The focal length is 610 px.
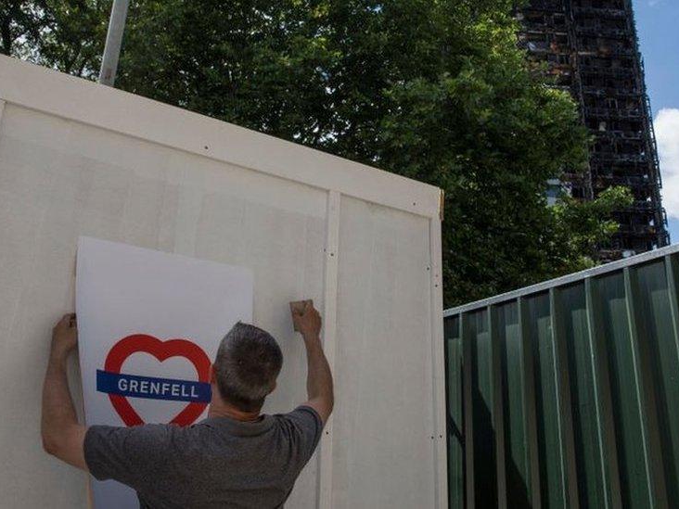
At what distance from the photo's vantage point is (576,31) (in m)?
52.6

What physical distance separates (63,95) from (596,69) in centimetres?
5733

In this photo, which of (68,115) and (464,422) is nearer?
(68,115)

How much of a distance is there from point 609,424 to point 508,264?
6.86 meters

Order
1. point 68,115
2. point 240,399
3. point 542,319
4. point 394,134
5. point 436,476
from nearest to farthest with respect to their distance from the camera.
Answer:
point 240,399
point 68,115
point 436,476
point 542,319
point 394,134

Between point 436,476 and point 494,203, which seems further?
point 494,203

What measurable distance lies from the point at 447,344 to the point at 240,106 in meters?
6.19

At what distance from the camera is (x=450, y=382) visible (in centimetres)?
469

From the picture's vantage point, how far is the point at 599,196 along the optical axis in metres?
12.9

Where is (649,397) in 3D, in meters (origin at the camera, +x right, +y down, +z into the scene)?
(1.60, 0.74, 3.13)

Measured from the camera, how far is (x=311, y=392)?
2.35 m

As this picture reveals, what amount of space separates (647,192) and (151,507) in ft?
182

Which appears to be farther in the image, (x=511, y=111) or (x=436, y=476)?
(x=511, y=111)

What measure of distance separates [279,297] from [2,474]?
3.72 feet

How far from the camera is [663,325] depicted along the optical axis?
3167mm

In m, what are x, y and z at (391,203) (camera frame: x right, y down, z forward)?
(0.26, -0.25, 2.97)

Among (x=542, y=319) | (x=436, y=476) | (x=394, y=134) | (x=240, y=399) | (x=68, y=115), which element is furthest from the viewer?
(x=394, y=134)

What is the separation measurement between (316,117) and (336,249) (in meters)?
8.08

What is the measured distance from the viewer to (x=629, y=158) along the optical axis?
5052cm

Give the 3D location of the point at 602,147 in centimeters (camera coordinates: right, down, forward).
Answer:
(2192, -889, 5059)

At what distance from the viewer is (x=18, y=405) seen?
6.34ft

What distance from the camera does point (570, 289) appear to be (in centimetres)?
379

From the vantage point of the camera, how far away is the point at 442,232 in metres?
9.70
